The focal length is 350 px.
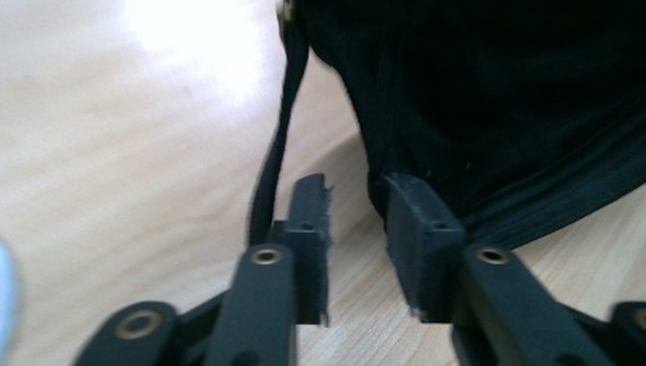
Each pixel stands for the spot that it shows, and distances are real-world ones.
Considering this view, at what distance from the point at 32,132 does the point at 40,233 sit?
0.07 m

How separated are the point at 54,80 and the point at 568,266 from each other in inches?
13.63

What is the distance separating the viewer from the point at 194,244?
177 mm

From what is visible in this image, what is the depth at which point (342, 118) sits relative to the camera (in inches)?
9.83

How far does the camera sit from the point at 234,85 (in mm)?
246

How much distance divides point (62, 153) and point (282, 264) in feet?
0.63

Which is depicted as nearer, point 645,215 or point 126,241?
point 126,241

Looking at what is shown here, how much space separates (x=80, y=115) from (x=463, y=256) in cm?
23.8

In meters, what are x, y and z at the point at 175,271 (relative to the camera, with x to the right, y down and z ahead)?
(-0.072, 0.043, 0.168)

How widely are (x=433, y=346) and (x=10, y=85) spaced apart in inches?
11.80

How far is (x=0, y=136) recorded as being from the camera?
19.7 centimetres

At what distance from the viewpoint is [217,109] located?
23.0 cm

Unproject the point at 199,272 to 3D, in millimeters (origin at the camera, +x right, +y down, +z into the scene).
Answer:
(-61, 44, 169)

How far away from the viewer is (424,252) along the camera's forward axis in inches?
2.91

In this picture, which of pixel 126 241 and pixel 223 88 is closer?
pixel 126 241

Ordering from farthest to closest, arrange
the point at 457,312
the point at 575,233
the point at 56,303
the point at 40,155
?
the point at 575,233 → the point at 40,155 → the point at 56,303 → the point at 457,312

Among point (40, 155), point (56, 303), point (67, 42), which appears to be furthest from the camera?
point (67, 42)

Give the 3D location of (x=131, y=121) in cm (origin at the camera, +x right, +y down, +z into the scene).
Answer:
(-12.1, -3.9, 21.5)

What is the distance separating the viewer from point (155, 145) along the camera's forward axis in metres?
0.21

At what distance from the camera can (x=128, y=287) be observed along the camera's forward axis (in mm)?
161

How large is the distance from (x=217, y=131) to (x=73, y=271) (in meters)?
0.11

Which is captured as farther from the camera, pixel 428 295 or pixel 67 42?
pixel 67 42

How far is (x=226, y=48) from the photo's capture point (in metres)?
0.27
